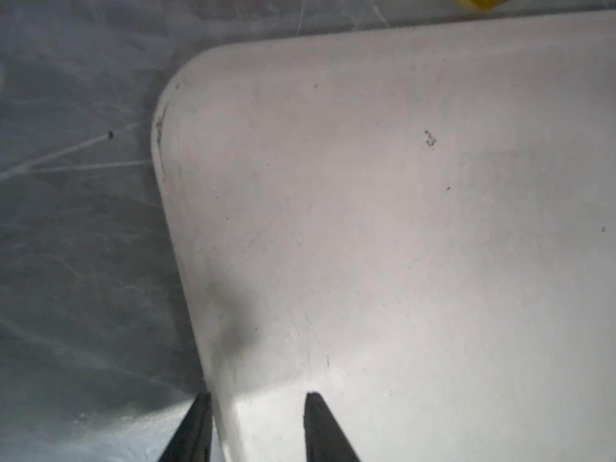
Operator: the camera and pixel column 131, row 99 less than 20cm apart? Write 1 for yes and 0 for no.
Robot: 1
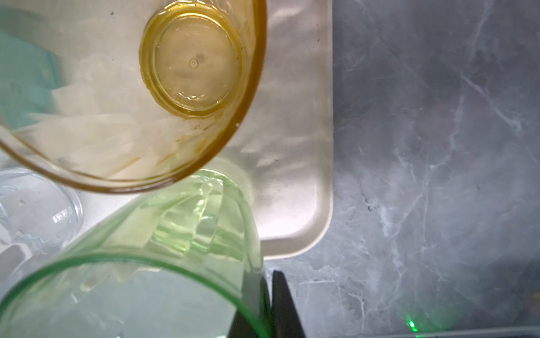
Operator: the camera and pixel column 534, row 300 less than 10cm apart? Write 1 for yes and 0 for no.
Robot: 0
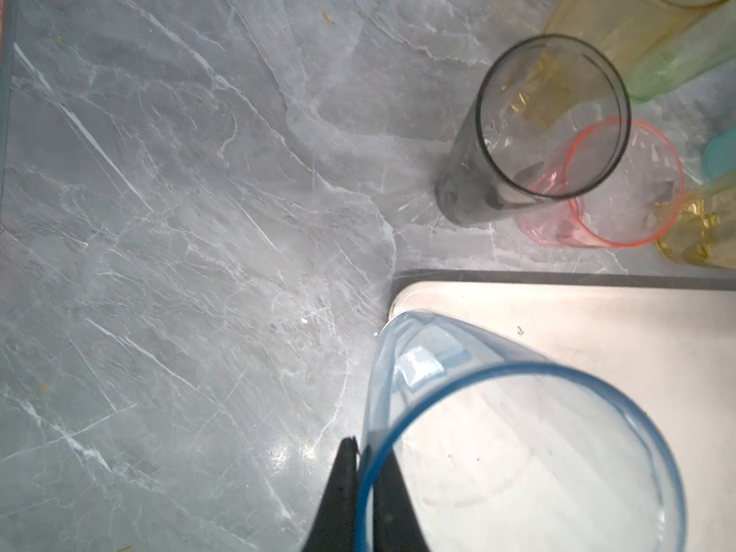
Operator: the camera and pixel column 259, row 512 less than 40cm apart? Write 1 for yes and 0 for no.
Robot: 1
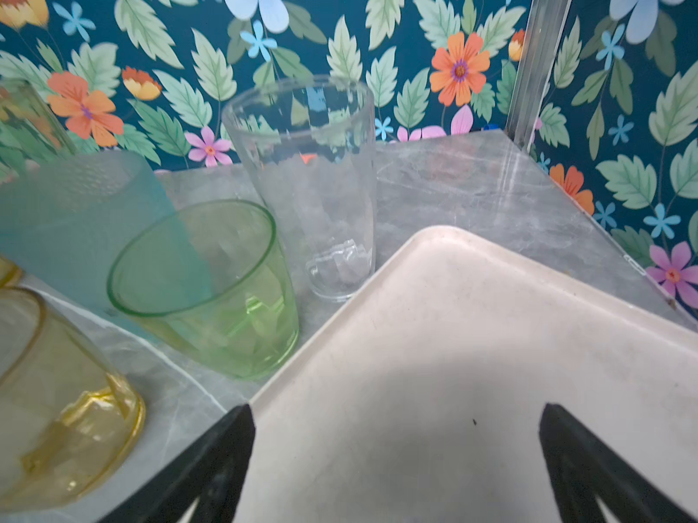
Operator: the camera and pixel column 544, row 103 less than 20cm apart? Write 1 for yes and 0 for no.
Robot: 0
